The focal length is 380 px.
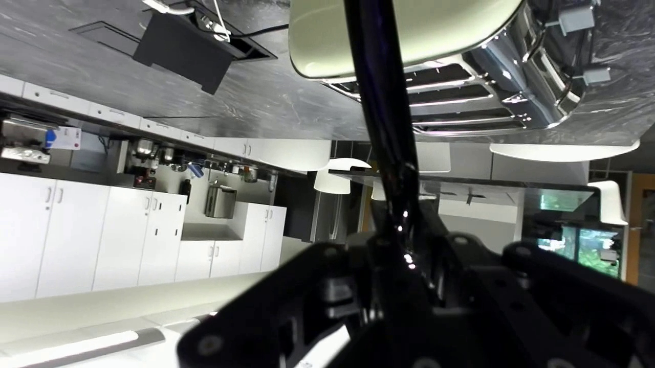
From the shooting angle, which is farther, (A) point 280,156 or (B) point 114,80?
(A) point 280,156

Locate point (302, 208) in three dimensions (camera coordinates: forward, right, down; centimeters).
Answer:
(543.1, -41.2, 33.9)

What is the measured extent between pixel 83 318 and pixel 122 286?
377 mm

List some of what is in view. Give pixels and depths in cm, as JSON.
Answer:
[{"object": "spoon", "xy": [377, 87], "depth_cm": 13.5}, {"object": "toaster", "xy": [455, 26], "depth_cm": 27.5}]

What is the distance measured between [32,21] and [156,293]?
350.2cm

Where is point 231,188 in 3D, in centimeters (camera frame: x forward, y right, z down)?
(476.6, -126.4, 4.4)

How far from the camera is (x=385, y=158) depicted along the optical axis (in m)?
0.143

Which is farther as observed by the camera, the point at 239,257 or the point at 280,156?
the point at 239,257

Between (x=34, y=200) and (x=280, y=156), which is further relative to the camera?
(x=34, y=200)

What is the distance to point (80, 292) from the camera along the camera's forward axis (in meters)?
3.125

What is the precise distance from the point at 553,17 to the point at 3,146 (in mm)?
3482

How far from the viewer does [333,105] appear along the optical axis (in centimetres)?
107.6

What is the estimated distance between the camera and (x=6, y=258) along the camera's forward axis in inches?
104.60

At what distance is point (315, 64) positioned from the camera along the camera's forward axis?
0.368 meters

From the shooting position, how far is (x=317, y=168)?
1.856 meters

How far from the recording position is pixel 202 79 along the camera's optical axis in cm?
79.1

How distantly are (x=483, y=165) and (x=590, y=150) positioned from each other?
1.328m

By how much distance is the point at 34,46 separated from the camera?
3.019ft
